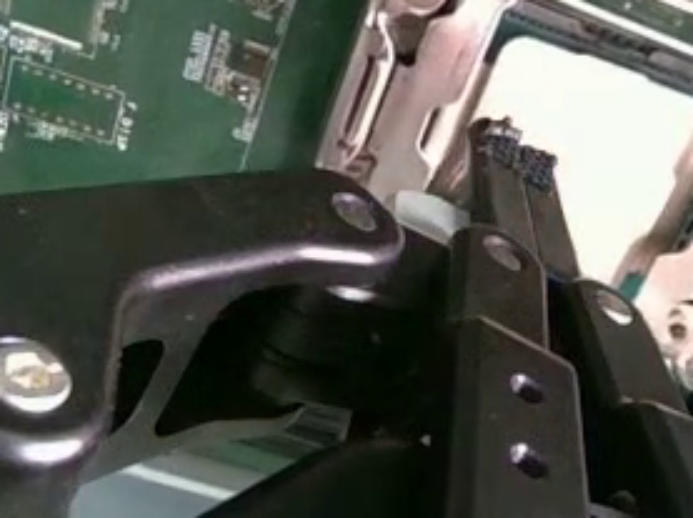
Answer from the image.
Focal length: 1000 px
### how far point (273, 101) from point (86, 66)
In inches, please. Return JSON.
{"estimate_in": 1.3}

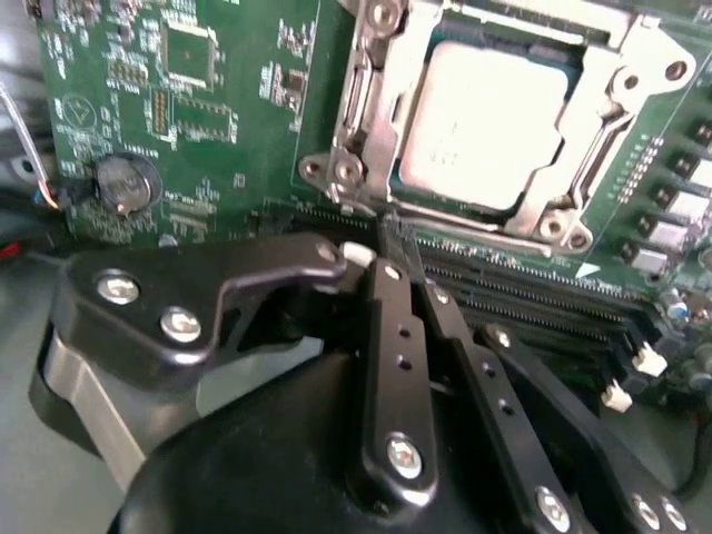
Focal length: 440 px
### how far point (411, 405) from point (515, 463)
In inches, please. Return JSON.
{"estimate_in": 0.8}

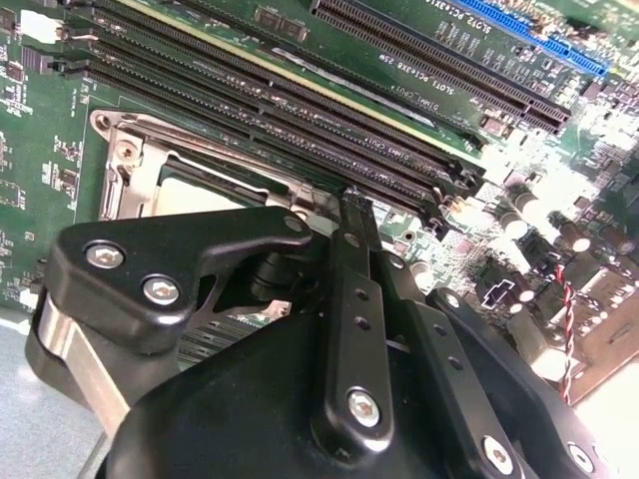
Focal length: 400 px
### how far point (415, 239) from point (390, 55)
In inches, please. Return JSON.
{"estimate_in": 2.9}

